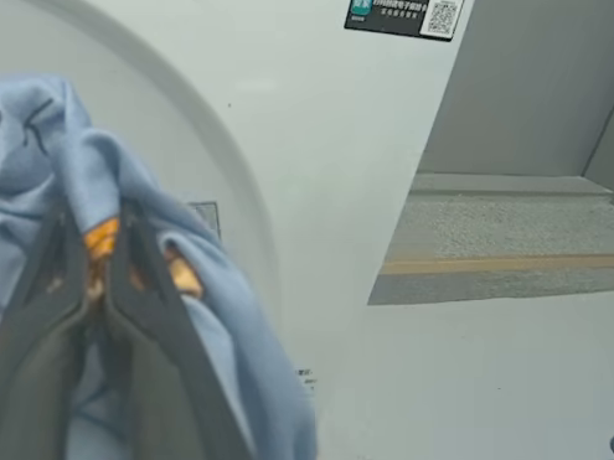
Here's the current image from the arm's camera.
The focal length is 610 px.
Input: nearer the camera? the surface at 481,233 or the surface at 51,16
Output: The surface at 51,16
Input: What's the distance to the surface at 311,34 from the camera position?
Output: 29.2 cm
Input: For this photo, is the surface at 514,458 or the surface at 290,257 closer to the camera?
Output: The surface at 290,257
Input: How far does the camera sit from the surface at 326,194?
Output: 35.1 cm
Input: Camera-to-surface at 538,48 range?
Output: 165.0 cm
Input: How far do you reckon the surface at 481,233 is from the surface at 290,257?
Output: 127.1 cm
